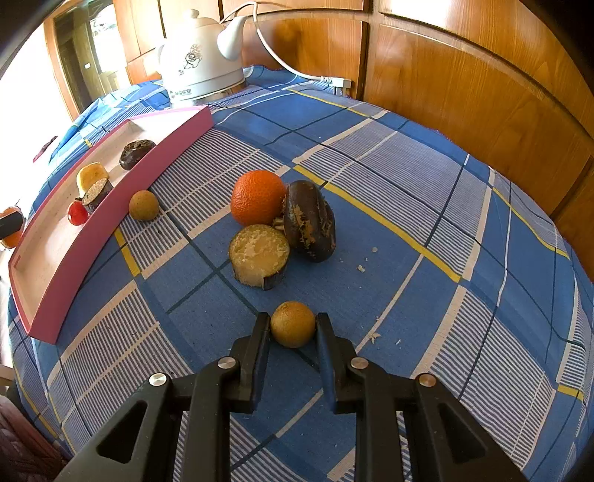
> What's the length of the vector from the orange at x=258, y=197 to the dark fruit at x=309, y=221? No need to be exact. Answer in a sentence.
My estimate is 4 centimeters.
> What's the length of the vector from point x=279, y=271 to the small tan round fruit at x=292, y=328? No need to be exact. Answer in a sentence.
My estimate is 3 centimeters.
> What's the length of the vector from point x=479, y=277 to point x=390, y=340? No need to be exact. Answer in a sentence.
My estimate is 10 centimeters.
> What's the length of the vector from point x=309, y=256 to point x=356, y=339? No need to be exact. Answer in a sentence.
My estimate is 5 centimeters.
